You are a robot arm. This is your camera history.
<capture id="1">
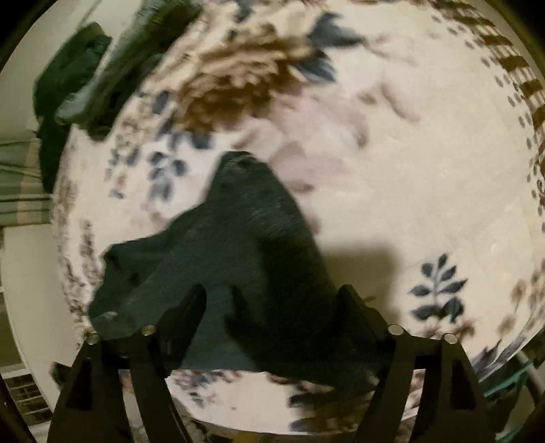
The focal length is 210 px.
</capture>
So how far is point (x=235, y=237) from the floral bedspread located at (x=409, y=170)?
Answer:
14.6 cm
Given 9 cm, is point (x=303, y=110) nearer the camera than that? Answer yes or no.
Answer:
no
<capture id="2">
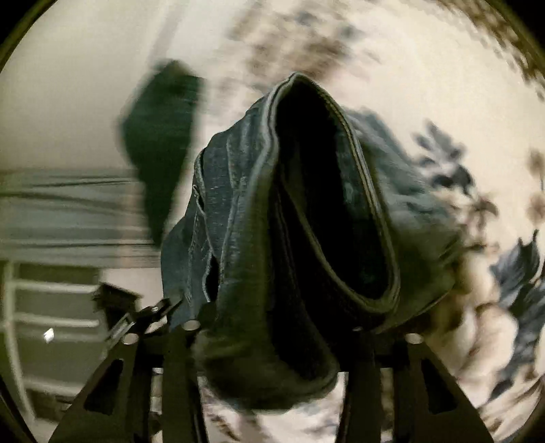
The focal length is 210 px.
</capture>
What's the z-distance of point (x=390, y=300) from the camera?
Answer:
8.3 cm
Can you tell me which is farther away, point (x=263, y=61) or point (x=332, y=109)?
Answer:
point (x=263, y=61)
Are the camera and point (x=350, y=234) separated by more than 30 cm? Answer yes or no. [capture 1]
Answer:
no
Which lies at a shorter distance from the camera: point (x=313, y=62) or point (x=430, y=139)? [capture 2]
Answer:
point (x=430, y=139)
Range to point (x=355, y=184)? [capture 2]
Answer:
10.4 cm
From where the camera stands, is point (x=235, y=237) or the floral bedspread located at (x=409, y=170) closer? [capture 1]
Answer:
the floral bedspread located at (x=409, y=170)
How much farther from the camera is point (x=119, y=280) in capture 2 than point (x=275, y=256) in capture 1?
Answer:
111.9 cm
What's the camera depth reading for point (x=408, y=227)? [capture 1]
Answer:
12.9 cm
